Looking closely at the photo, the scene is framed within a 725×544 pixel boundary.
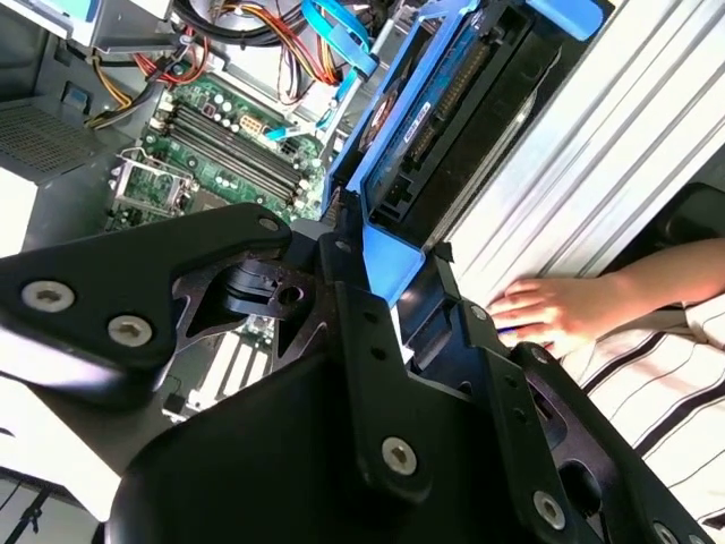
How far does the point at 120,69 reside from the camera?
417 millimetres

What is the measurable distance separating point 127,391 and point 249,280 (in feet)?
0.146

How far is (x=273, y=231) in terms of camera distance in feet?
0.350

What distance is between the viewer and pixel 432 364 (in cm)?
12.2

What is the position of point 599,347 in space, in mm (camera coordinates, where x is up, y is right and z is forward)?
(-110, 339, 632)

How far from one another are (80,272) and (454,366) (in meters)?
0.081

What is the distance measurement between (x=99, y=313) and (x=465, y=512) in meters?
0.062

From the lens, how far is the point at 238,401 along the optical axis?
6.8cm

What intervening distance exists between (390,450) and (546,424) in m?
0.061

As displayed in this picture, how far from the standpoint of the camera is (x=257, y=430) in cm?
6.5

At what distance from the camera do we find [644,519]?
0.079 m

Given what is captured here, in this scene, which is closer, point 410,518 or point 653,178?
point 410,518

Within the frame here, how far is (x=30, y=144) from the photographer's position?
0.345 m

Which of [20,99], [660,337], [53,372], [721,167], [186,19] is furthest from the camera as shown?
[721,167]

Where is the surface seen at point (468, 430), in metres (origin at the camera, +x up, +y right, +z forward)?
(-0.030, 0.020, 0.083)

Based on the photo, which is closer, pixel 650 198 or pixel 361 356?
pixel 361 356

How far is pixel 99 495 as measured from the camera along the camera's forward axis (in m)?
0.061

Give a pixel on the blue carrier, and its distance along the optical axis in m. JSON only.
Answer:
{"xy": [421, 108], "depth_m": 0.139}
